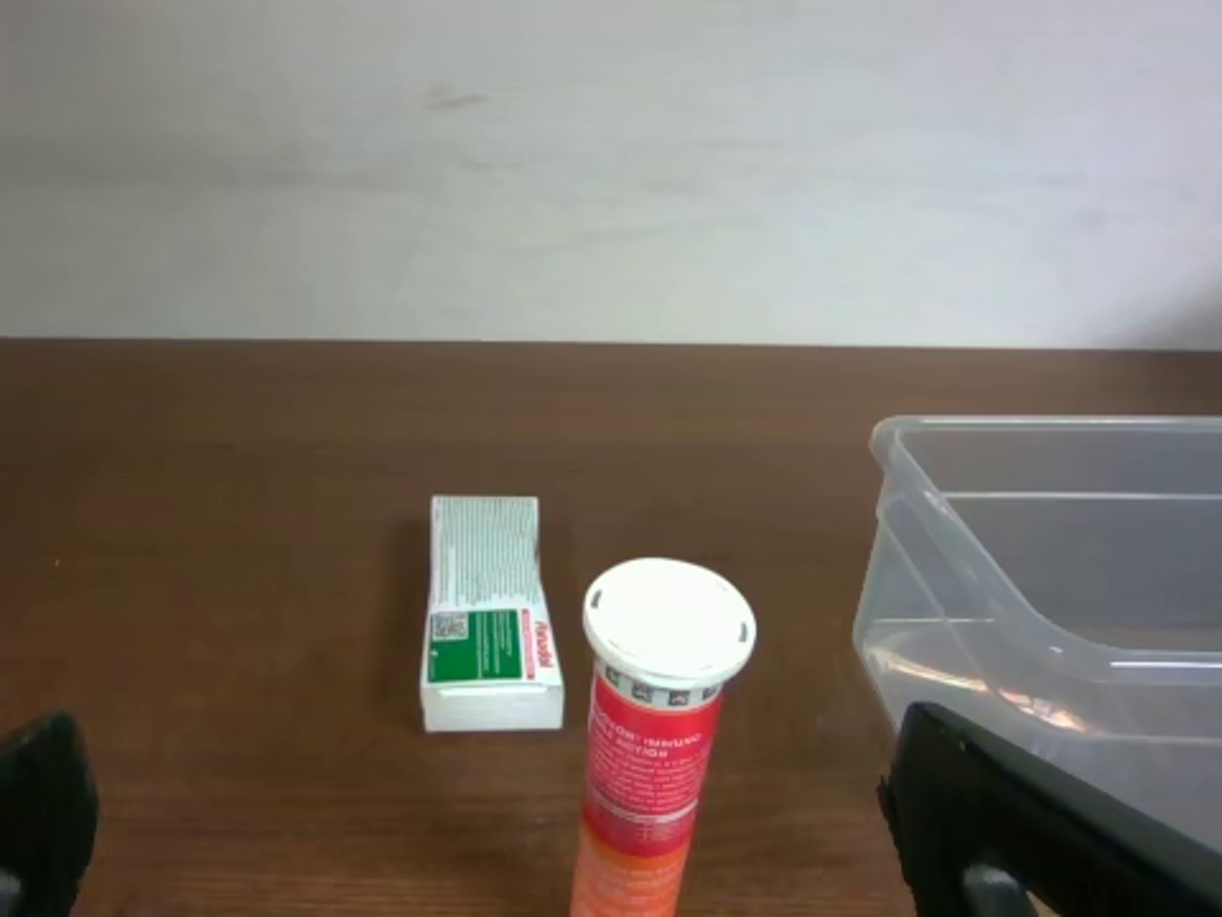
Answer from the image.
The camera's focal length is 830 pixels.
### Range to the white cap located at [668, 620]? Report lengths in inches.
approximately 6.4 in

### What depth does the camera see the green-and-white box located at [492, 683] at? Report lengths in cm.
approximately 29.4 cm

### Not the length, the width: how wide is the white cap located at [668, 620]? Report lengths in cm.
approximately 3.3 cm

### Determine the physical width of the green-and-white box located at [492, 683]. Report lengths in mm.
approximately 45 mm

